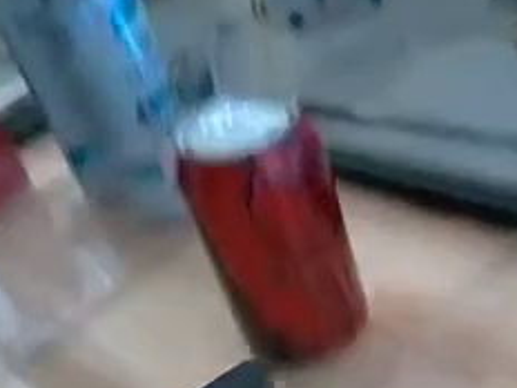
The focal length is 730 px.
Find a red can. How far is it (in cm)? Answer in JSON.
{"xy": [257, 179], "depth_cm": 29.1}
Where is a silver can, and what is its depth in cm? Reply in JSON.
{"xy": [74, 27], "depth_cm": 41.1}
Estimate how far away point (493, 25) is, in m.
2.865
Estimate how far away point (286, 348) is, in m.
0.344
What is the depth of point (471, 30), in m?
2.895
